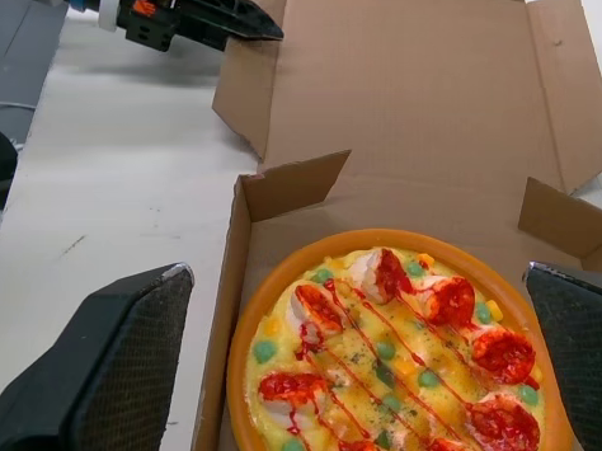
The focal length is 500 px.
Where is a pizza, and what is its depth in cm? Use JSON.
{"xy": [394, 394], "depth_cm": 24.1}
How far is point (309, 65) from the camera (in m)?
0.381
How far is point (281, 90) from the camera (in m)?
0.363
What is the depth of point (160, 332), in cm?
8.4
